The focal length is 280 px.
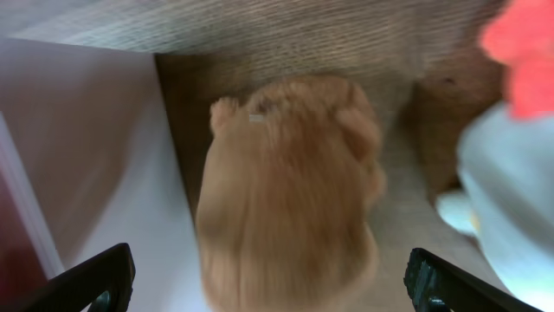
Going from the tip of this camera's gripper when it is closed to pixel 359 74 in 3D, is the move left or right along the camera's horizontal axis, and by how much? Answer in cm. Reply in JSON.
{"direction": "right", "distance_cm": 4.5}

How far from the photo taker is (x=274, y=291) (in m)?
0.097

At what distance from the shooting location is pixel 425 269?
0.272 ft

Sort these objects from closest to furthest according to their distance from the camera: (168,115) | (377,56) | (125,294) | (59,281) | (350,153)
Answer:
(59,281) → (125,294) → (350,153) → (377,56) → (168,115)

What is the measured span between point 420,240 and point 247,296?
0.116 m

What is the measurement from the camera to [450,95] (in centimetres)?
14.1

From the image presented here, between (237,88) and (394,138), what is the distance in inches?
3.62

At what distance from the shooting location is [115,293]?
84mm

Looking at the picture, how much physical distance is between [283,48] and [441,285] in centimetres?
12.7

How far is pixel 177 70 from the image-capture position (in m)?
0.168

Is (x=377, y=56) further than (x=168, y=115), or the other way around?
(x=168, y=115)

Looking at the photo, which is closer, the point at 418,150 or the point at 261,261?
the point at 261,261

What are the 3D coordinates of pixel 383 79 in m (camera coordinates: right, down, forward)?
(0.057, -0.039, 0.145)

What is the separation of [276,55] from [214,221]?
0.311ft

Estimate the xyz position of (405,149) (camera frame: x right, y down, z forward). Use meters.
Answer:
(0.071, -0.003, 0.153)

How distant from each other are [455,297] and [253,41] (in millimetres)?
142

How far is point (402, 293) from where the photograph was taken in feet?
0.579

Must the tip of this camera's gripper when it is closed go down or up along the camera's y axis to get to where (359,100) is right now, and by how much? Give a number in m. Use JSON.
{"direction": "up", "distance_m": 0.062}

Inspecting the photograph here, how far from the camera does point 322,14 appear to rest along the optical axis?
0.143 metres

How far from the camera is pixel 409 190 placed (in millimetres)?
158

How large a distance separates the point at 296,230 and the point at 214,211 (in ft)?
0.109

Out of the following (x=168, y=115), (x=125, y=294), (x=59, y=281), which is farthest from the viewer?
(x=168, y=115)

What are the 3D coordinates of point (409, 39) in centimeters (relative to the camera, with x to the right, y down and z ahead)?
(6.7, -5.7, 13.8)

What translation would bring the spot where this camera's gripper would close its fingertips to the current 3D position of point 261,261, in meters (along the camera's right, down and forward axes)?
(-0.004, 0.003, 0.005)

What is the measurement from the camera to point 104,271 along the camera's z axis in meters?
0.078

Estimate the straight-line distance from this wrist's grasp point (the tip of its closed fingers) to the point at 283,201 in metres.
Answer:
0.020

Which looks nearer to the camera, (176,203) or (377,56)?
(377,56)
